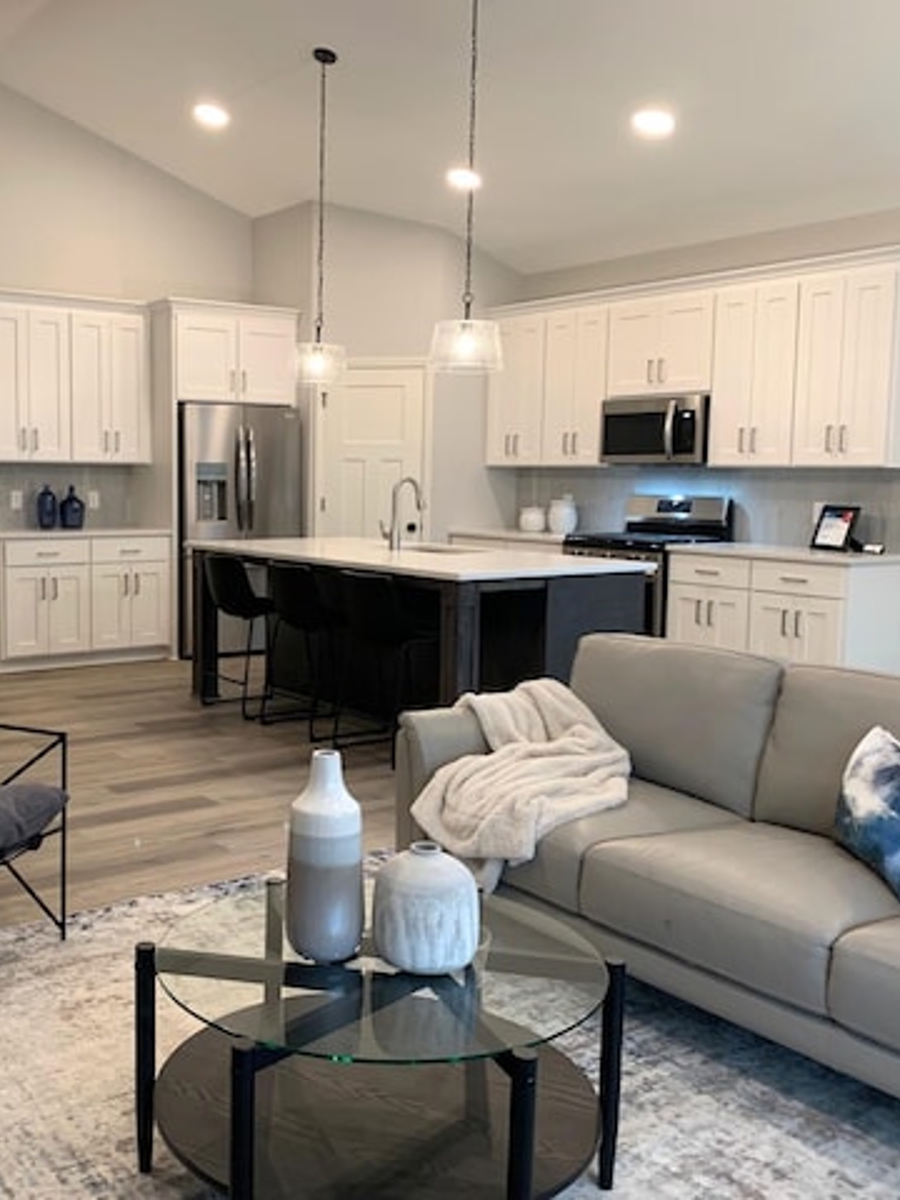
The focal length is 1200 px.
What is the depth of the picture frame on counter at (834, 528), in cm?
664.5
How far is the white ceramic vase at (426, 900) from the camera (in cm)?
211.3
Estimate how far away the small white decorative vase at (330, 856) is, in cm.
219.5
